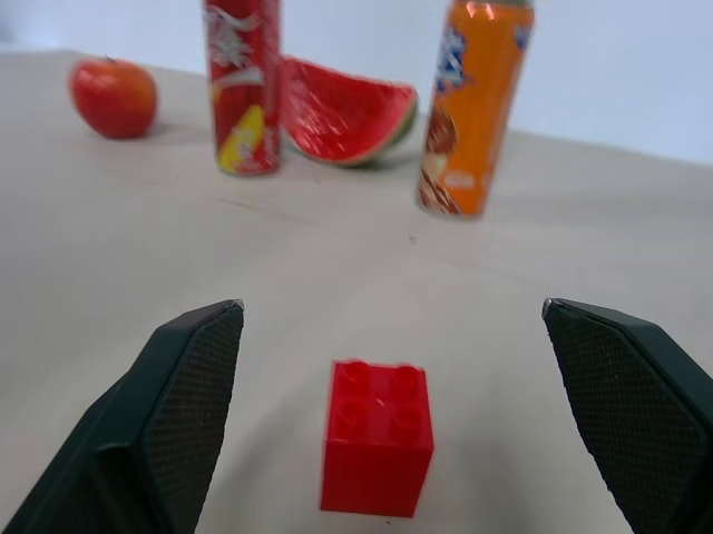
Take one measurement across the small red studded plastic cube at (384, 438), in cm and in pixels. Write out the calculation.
Actual size ≈ 2.8 cm
Opposite edges: (327, 434), (432, 443)
Apparent size = √((432 - 327)² + (443 - 434)²) = 105 px
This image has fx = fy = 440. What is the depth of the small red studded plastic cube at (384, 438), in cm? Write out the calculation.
Distance = focal length × actual size / apparent size = 440 × 2.8 / 105 = 11.7 cm
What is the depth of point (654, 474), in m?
0.066
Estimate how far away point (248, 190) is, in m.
0.332
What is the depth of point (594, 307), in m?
0.091
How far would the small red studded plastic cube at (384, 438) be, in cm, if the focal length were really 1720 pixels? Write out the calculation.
Distance = focal length × actual size / apparent size = 1720 × 2.8 / 105 = 45.9 cm
